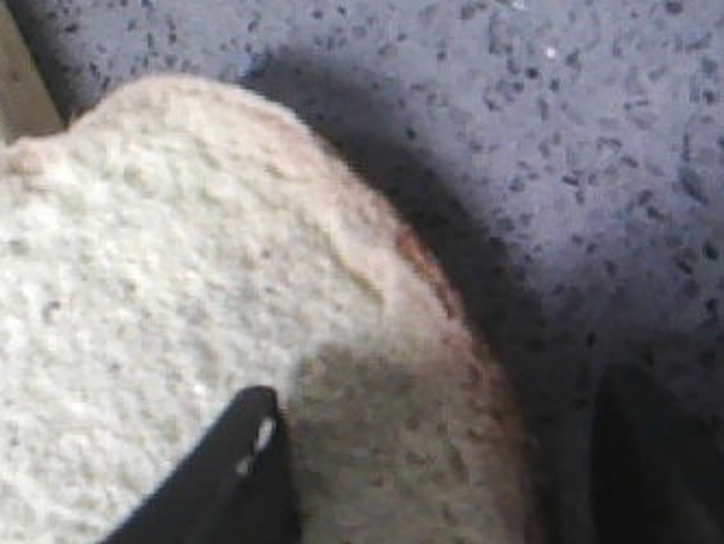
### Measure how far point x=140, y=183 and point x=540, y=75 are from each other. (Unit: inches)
2.1 in.

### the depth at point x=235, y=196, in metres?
0.123 m.

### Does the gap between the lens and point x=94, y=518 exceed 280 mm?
No.

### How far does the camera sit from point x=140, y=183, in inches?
5.0 in.

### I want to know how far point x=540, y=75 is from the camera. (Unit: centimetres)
14.2 cm.

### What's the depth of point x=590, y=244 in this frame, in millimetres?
137 mm.

